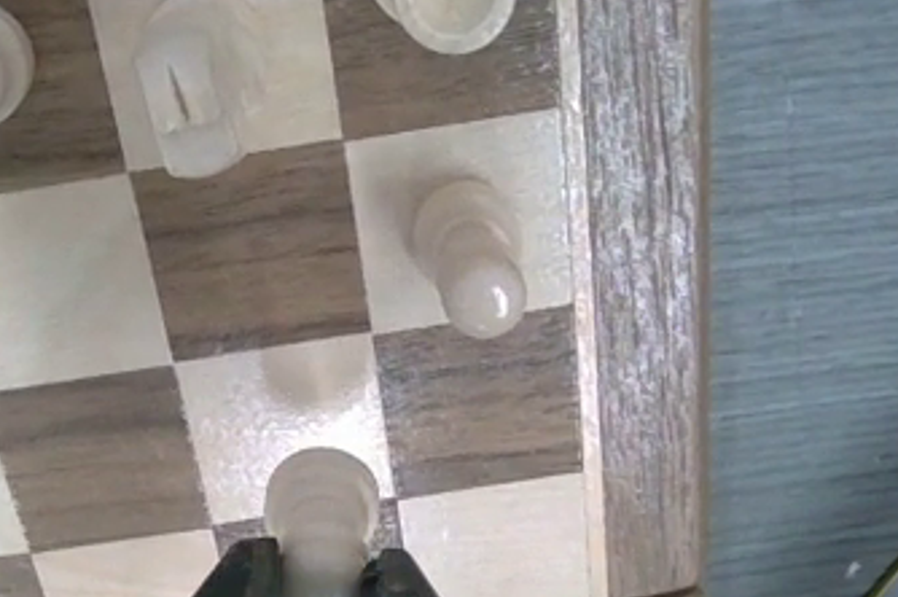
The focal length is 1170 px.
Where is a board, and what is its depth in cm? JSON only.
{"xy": [643, 176], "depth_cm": 16.7}
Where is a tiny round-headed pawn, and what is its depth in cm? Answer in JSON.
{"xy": [321, 504], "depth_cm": 15.3}
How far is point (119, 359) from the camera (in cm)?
17.7
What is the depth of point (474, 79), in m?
0.160
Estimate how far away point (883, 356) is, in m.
0.212
